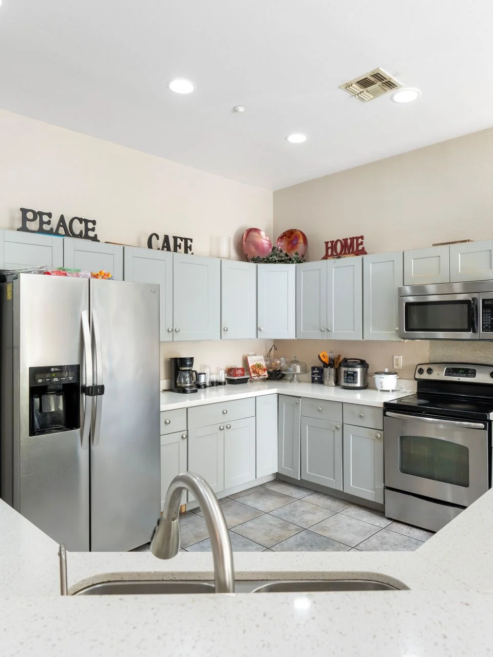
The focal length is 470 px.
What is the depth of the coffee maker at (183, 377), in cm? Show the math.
Edge pixels: (183, 356), (183, 393)
Real size ≈ 31.0 cm
Apparent size = 393 − 356 = 37 px
Distance from the camera = focal length × real size ÷ apparent size = 470 × 31.0 ÷ 37 = 393.8 cm
